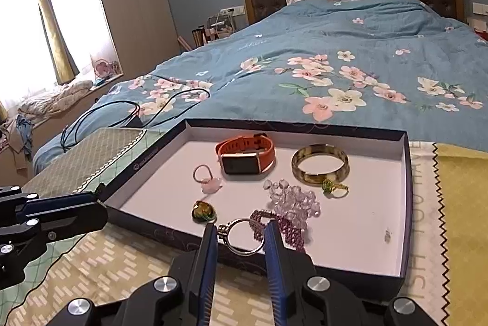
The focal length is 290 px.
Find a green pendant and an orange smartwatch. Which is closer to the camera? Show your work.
Green pendant: pixel (203, 214), depth ~ 26.5 cm
Orange smartwatch: pixel (244, 155), depth ~ 30.4 cm
Depths: 26.5 < 30.4
Closer: green pendant
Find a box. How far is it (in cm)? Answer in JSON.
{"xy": [357, 243], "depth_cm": 21.0}
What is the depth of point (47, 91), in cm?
204.1
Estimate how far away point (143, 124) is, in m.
0.80
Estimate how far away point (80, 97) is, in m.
2.03
